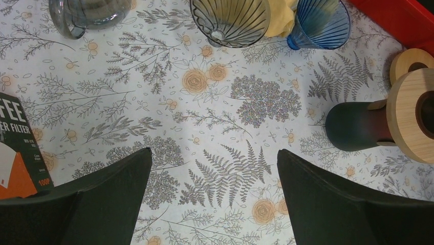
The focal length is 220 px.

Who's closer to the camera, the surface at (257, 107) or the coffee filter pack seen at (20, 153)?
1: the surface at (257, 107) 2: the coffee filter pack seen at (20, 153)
2
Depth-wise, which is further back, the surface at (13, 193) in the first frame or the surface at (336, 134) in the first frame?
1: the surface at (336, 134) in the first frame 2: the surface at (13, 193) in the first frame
1
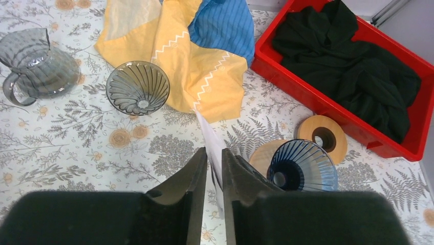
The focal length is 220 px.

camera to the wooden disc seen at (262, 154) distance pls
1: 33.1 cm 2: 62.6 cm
1
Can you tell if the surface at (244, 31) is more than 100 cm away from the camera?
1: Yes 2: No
2
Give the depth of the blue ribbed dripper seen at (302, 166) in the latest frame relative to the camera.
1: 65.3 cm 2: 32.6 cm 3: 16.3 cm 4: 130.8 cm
2
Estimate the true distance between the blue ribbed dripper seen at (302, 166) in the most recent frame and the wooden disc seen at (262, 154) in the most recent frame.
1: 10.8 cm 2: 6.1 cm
2
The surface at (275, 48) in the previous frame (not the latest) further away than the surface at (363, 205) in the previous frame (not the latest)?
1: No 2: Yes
2
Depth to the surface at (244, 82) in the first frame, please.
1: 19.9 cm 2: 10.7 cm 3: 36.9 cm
3
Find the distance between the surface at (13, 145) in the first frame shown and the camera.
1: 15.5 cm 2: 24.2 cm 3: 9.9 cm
2
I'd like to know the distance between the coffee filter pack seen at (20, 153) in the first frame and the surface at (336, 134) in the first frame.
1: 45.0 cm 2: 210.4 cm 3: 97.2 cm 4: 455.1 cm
1
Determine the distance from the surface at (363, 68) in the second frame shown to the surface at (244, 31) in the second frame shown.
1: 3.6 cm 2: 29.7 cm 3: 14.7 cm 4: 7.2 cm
2
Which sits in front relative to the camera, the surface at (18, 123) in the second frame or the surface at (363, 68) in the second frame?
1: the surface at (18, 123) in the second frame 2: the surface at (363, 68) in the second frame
1
